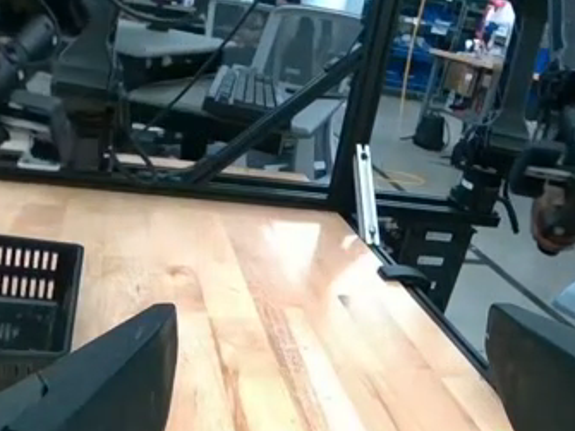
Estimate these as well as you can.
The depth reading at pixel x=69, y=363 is 3.0 inches.
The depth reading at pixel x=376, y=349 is 19.3 inches.
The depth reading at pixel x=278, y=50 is 62.7 inches.
